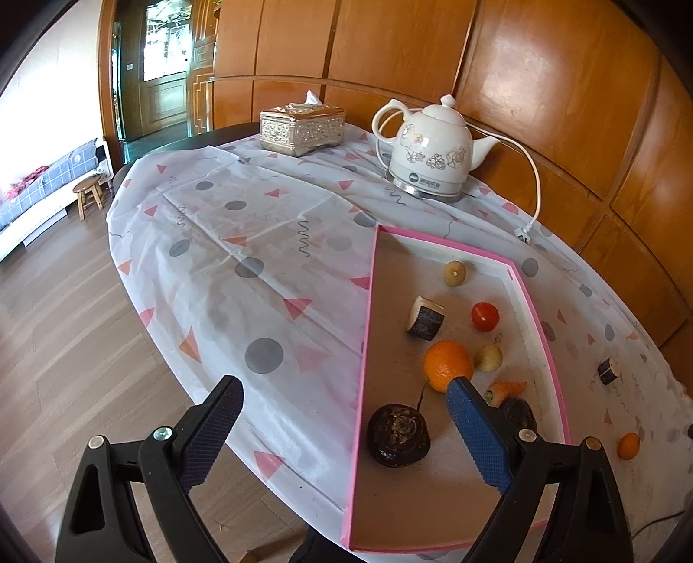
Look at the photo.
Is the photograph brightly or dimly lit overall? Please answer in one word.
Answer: Brightly.
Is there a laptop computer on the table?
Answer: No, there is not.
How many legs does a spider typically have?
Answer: A spider typically has eight legs.
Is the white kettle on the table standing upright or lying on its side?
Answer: The kettle is standing upright.
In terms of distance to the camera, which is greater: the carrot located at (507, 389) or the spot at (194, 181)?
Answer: The spot at (194, 181).
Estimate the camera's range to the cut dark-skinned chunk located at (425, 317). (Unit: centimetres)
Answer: About 21.0cm.
